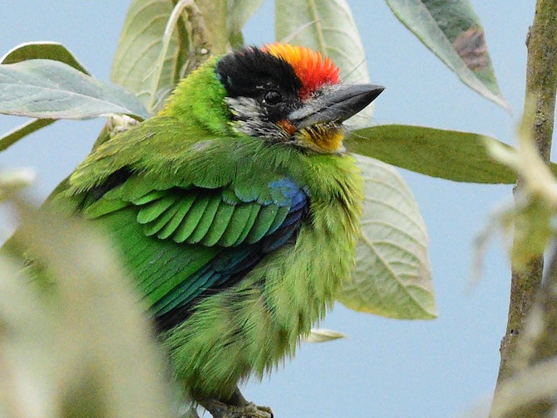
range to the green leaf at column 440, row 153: 0.56m
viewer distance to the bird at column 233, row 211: 0.65m
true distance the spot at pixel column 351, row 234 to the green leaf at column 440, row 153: 0.11m
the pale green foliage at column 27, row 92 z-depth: 0.53m
